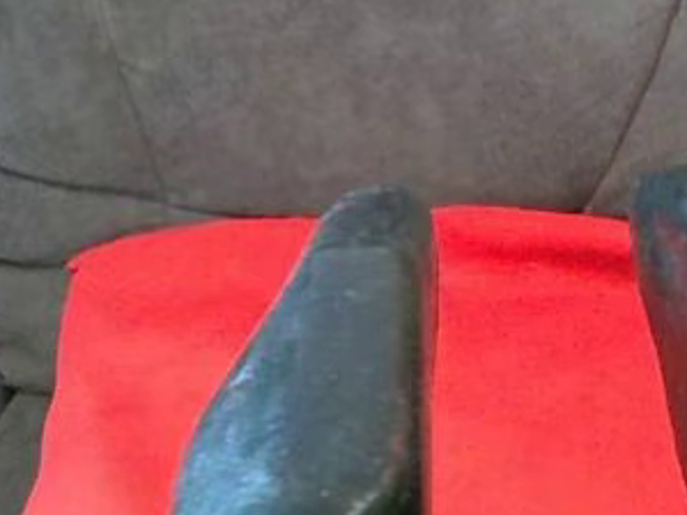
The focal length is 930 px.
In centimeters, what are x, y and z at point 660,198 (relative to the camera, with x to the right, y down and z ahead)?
(3.0, -0.6, 8.7)

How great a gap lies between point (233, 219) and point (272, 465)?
1.502ft

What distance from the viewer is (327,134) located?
1.590 ft

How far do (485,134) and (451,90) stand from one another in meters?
0.028

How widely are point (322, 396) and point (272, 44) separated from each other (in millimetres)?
433

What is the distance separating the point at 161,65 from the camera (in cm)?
49.5

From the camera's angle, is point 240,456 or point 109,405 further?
point 109,405

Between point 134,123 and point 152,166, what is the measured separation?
2.6 cm

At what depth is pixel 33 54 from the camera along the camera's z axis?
51.4 centimetres

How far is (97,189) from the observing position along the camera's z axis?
535 millimetres

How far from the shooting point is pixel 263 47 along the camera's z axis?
0.478m

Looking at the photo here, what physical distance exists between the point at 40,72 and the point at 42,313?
14.9 centimetres

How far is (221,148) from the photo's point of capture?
1.651ft

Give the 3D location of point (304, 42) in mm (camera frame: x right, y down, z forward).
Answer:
(-19, -109, 473)

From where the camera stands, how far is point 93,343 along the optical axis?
47.2cm

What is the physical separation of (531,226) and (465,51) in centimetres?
9.3

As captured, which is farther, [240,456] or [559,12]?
[559,12]

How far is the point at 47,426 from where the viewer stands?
1.472 ft

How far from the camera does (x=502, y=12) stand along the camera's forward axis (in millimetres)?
451

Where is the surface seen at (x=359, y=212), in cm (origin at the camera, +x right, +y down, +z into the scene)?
(0.2, -0.4, 8.3)
